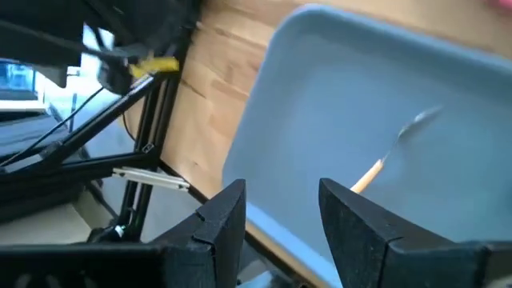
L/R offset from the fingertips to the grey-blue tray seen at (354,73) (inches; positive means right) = 4.7
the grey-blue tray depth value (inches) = 14.0
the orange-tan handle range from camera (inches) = 14.2
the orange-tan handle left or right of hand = right
